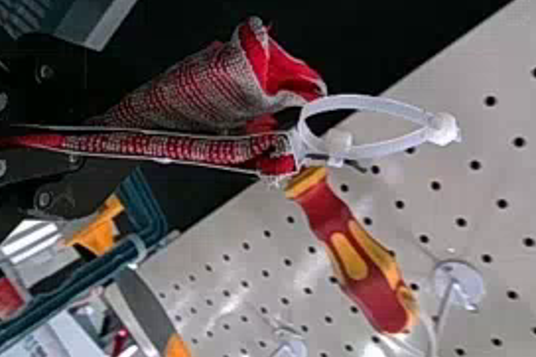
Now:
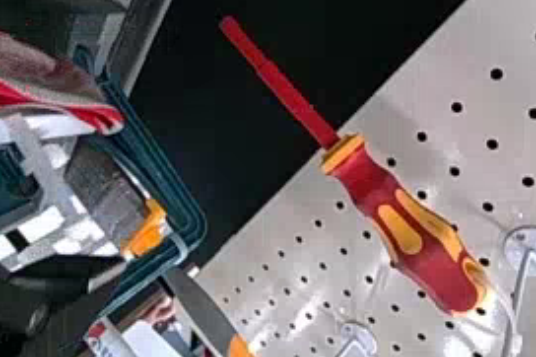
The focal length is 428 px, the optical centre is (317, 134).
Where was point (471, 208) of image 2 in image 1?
[410, 238]
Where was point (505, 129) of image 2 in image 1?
[448, 174]
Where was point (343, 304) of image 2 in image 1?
[280, 311]
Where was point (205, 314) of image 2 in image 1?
[149, 313]
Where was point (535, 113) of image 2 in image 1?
[475, 165]
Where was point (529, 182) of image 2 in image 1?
[461, 223]
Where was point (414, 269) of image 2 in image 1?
[357, 293]
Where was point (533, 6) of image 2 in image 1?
[486, 75]
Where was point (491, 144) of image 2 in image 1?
[435, 186]
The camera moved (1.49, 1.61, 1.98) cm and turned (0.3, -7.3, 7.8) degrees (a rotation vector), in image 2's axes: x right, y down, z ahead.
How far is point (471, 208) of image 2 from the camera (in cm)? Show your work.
In image 1: (410, 238)
Lens distortion: small
Corrected for the turn = (410, 238) rotated by (-0.3, 7.3, -7.8) degrees = (483, 227)
Shift in y = 227 - 208 = 19 px
Pixels from centre = 227 - 134 = 93 px
Depth = (focal length * move down - pixels from centre * move ahead) / shift = (428 * 1.61 - 93 * 1.98) / 19 = (689.08 - 184.14) / 19 = 504.94 / 19 = 26.6 cm
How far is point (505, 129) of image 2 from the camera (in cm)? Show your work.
In image 1: (448, 174)
Lens distortion: small
Corrected for the turn = (448, 174) rotated by (-0.3, 7.3, -7.8) degrees = (515, 155)
Shift in y = 155 - 129 = 26 px
Pixels from centre = 155 - 134 = 21 px
Depth = (focal length * move down - pixels from centre * move ahead) / shift = (428 * 1.61 - 21 * 1.98) / 26 = (689.08 - 41.58) / 26 = 647.5 / 26 = 24.9 cm
